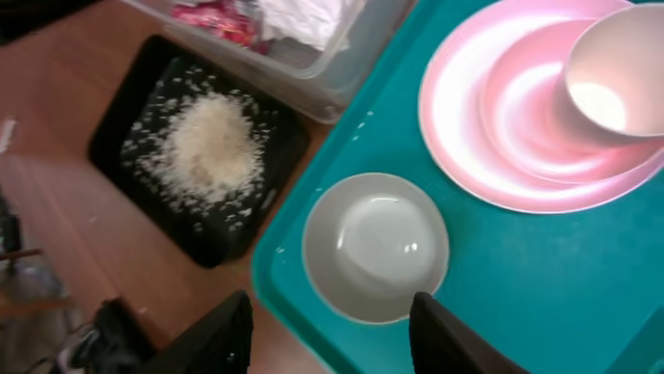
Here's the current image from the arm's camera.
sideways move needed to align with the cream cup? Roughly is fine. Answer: 22 centimetres to the right to line up with the cream cup.
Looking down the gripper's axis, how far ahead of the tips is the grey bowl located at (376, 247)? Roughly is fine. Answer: About 19 centimetres.
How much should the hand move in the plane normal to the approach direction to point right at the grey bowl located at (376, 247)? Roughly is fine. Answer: The in-plane displacement from the gripper axis to the grey bowl located at (376, 247) amounts to 4 centimetres to the right and 11 centimetres down.
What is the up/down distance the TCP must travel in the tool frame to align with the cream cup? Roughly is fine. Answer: Around 5 centimetres up, I think.
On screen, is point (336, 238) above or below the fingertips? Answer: Point (336, 238) appears above the fingertips in the picture.
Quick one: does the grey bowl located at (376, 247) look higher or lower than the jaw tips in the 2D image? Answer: In the 2D image, the grey bowl located at (376, 247) appears higher than the jaw tips.
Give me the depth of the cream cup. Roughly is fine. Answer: It's about 26 centimetres away.
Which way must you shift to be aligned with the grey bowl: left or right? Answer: Should be right.
